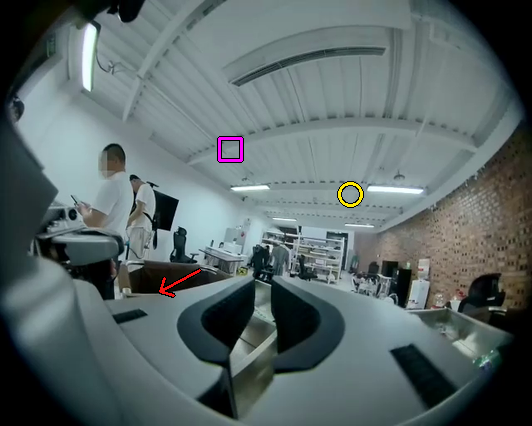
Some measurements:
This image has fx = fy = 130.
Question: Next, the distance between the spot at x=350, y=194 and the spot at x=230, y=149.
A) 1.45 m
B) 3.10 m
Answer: B

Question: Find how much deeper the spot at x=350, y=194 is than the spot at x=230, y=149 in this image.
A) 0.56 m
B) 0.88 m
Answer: B

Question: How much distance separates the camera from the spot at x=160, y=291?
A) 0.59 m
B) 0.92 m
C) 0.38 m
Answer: C

